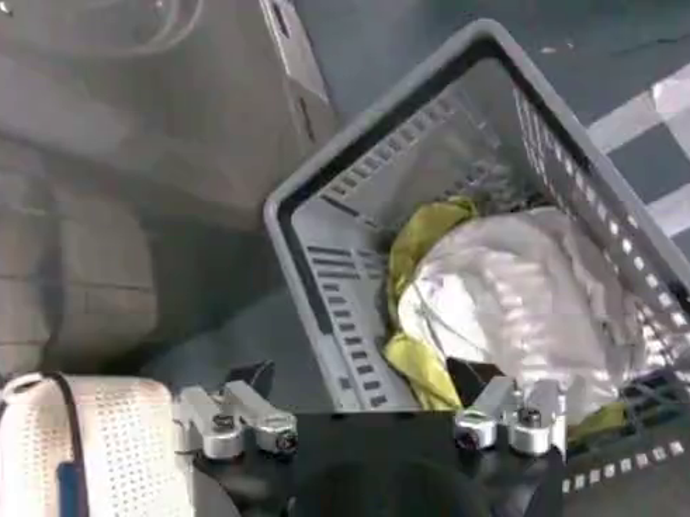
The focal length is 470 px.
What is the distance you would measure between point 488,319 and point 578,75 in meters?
0.359

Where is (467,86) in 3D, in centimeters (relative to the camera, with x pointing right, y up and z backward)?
(12.1, 17.0, -45.9)

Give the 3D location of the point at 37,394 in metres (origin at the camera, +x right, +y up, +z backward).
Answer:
(-0.464, -0.204, -0.690)

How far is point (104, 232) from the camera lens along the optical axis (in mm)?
451

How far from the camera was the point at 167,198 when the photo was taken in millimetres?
450

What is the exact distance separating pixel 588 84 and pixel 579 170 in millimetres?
285

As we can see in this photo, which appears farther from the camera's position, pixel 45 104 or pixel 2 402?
pixel 2 402

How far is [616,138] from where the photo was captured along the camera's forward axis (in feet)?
1.866

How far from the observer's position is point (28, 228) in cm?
39.9

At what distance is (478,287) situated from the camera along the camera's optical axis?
49.4 cm

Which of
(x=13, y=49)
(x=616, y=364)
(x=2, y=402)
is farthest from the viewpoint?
(x=2, y=402)

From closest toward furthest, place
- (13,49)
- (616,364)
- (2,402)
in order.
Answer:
(13,49) → (616,364) → (2,402)

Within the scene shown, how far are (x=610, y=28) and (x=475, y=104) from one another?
269mm

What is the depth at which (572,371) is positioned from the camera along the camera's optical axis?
0.455 metres

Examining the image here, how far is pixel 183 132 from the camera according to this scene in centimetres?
46.1

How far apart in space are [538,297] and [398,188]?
20.5 centimetres

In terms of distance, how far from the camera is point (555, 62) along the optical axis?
0.622 metres

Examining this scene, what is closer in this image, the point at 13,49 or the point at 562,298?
the point at 13,49

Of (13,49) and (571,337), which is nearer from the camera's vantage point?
(13,49)

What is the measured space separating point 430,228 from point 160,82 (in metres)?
0.357

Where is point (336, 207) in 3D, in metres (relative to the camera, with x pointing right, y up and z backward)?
(-0.010, 0.061, -0.558)

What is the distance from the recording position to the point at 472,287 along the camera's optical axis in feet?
1.627

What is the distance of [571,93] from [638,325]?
0.319 m
